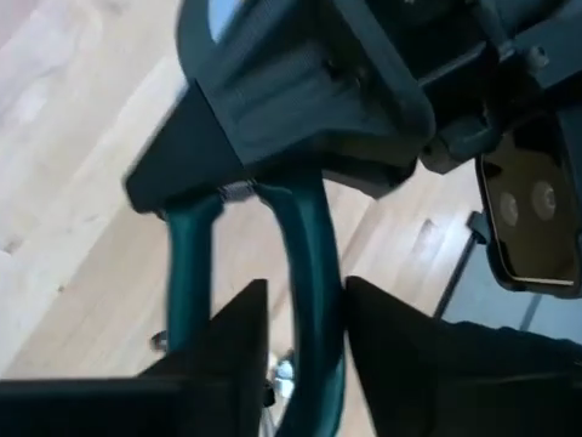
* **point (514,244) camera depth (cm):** 13
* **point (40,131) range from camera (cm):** 30
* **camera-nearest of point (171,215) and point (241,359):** point (241,359)
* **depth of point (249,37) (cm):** 10
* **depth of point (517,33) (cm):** 8
